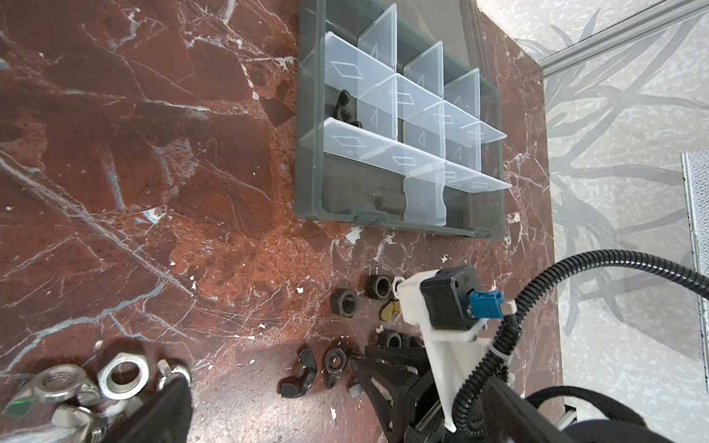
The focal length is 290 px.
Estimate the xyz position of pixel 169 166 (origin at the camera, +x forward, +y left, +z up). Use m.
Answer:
(0.196, 0.130, 0.036)

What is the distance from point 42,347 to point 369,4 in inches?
13.40

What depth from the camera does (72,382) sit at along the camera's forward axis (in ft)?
0.48

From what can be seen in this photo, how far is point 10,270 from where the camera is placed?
0.14 meters

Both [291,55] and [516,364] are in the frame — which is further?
[516,364]

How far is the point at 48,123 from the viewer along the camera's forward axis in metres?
0.16

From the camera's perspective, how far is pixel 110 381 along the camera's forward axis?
15.8 cm

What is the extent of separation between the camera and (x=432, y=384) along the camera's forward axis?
0.678 ft

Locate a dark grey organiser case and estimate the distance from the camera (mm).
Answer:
(308,155), 229 mm

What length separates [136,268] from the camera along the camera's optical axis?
17.8 cm

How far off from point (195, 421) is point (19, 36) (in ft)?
0.80

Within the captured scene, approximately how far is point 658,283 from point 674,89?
1.112 feet

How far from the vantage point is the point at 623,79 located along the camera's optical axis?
62.7 cm

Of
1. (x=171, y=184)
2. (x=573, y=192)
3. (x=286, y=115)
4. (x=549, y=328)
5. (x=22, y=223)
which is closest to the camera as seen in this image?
(x=22, y=223)

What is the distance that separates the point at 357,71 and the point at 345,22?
0.07m

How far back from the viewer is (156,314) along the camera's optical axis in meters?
0.18

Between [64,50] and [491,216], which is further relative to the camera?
[491,216]

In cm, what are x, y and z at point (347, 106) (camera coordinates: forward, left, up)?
(29.8, 0.8, 10.9)
